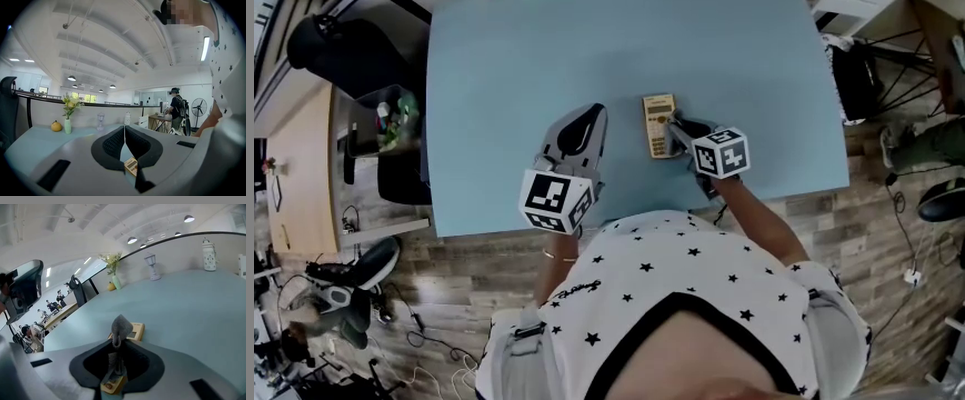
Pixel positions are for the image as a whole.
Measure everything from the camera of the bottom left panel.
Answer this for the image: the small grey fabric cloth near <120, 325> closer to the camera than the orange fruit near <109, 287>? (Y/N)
Y
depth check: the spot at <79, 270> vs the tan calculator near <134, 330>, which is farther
the spot at <79, 270>
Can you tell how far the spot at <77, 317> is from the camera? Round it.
17 inches
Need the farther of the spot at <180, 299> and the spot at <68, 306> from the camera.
the spot at <68, 306>
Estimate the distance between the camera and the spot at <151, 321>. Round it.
7 inches
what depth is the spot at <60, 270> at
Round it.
132 inches
